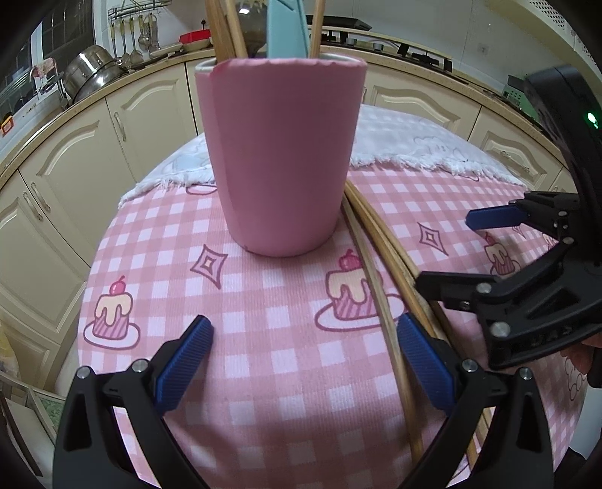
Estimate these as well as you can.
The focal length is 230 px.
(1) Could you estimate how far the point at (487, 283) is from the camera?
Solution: 7.8cm
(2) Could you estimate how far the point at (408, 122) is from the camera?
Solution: 29.3cm
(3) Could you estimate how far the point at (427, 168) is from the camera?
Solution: 21.3cm
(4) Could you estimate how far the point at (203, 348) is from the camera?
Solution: 9.8cm
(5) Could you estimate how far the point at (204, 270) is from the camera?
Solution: 13.3cm
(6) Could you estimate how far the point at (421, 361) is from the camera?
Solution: 8.1cm
